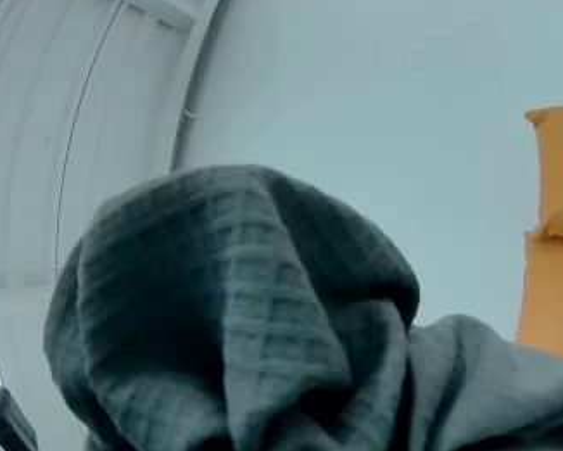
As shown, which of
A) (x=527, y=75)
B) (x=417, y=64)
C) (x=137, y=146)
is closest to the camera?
(x=527, y=75)

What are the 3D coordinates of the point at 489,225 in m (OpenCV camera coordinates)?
(0.517, -0.023, 0.532)

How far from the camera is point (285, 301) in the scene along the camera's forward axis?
2.58 inches

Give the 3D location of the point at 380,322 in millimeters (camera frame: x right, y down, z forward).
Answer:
(31, 30, 74)

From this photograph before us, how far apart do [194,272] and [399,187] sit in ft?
2.448

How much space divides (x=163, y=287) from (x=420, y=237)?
710 mm

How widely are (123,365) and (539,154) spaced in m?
0.750

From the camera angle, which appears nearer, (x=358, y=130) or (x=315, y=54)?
(x=358, y=130)

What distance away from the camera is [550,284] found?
1.167 feet

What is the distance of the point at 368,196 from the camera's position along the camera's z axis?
2.546 feet

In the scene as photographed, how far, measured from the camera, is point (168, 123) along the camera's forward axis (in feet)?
4.682

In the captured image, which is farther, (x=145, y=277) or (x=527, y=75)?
(x=527, y=75)

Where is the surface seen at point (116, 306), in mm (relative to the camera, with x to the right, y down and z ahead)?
(-50, 21, 72)

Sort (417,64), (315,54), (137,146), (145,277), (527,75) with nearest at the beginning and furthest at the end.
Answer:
1. (145,277)
2. (527,75)
3. (417,64)
4. (315,54)
5. (137,146)

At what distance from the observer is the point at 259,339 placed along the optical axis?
2.49 inches

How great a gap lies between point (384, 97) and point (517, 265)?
646 mm

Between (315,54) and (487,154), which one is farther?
(315,54)

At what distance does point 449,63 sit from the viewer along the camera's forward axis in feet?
2.149

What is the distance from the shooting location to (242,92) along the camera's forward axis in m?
1.281

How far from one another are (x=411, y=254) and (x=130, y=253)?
0.717 m

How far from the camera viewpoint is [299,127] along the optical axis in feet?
3.292

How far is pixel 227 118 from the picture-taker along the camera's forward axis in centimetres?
132.3

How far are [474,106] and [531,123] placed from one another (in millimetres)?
164
